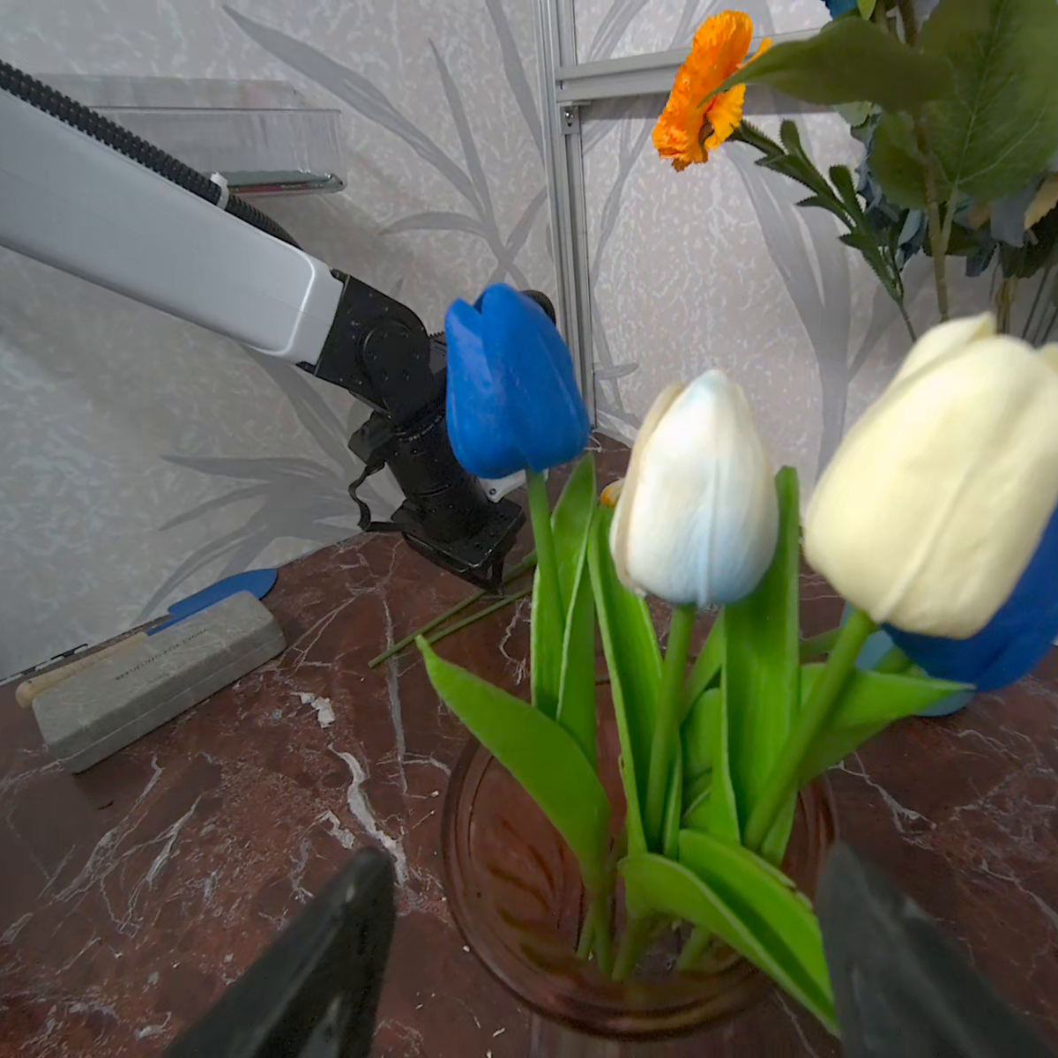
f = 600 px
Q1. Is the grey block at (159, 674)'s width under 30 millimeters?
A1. no

